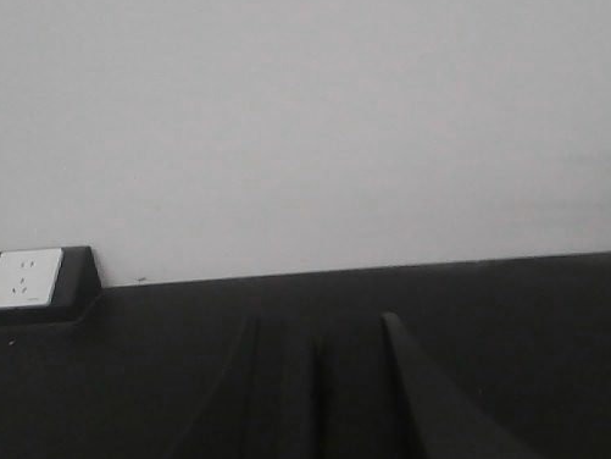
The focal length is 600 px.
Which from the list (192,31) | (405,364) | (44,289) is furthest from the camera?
(44,289)

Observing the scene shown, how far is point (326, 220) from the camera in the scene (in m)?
0.80

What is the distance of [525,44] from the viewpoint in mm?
696

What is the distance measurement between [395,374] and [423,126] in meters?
0.67

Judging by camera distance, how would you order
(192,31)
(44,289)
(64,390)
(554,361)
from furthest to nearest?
(44,289), (192,31), (64,390), (554,361)

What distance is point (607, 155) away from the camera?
29.68 inches

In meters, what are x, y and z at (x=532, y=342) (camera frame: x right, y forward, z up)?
(0.241, 0.644, -0.120)

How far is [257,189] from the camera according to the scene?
78.6cm

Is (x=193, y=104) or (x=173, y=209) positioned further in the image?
(x=173, y=209)

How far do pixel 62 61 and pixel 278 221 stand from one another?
328 mm

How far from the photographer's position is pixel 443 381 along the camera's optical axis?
0.10m

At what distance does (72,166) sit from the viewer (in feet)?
2.56

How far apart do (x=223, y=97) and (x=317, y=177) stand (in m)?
0.16

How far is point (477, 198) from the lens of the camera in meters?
0.78

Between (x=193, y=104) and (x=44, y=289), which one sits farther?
(x=44, y=289)

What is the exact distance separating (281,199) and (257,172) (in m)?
0.05

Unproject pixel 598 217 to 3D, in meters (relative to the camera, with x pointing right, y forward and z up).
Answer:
(0.386, 0.793, 0.016)

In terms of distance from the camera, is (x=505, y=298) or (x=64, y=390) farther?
(x=505, y=298)

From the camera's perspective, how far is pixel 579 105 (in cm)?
72.6

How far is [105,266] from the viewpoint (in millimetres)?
847

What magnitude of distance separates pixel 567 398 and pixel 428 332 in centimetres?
16.1

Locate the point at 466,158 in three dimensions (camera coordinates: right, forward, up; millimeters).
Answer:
(205, 759, 91)

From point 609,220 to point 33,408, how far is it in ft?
2.37
